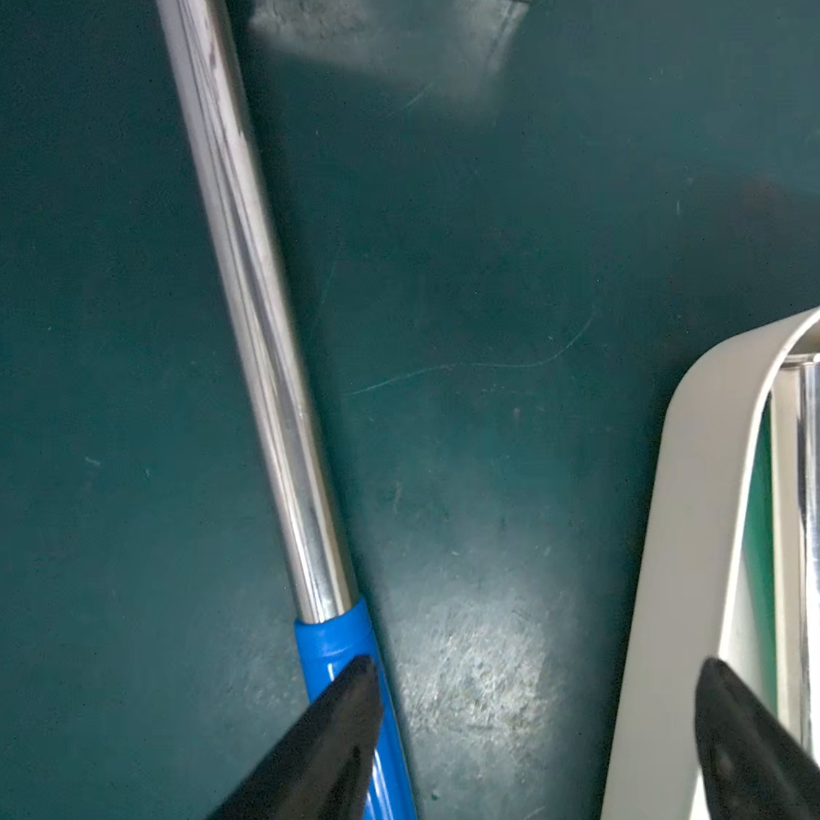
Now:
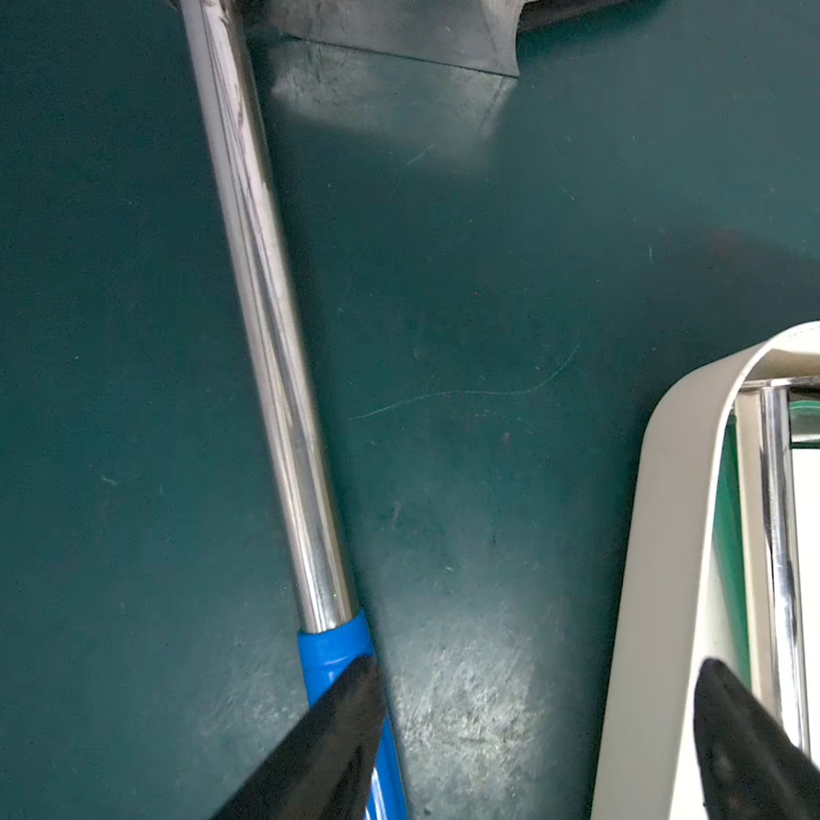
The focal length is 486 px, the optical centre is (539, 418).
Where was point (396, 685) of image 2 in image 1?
[401, 672]
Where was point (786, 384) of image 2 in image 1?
out of view
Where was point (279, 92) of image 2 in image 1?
[257, 23]
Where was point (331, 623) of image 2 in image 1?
[328, 613]
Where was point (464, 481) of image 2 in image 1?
[470, 461]
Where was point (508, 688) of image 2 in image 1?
[517, 676]
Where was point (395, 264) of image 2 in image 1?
[392, 222]
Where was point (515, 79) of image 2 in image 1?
[526, 3]
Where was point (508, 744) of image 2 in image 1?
[518, 731]
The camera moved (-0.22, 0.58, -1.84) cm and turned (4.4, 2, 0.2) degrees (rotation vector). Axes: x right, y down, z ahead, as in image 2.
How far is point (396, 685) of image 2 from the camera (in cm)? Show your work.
Match in image 1: (401, 672)
Lens distortion: small, but non-square pixels can throw off triangulation
Depth by eye: about 20.7 cm
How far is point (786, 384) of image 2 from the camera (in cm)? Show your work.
Match in image 1: out of view, so can't triangulate
Depth by eye: about 19.6 cm
